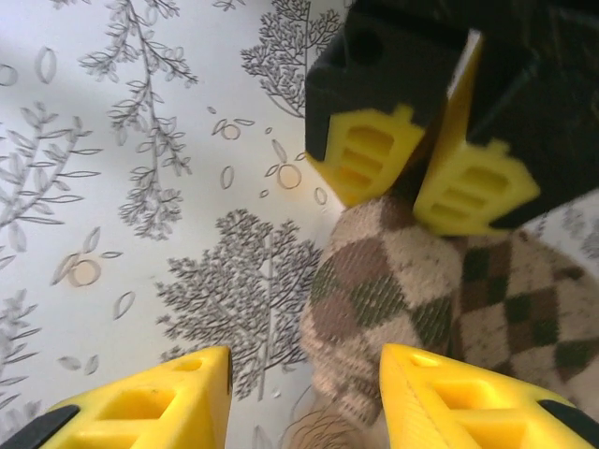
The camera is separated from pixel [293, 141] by 13.7 centimetres.
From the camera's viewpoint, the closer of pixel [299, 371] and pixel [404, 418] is pixel [404, 418].
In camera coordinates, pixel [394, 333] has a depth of 9.3 centimetres.
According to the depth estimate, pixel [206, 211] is 12.1 centimetres from the camera.
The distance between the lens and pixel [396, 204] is 10.6 centimetres.
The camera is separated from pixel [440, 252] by 10.5 centimetres.
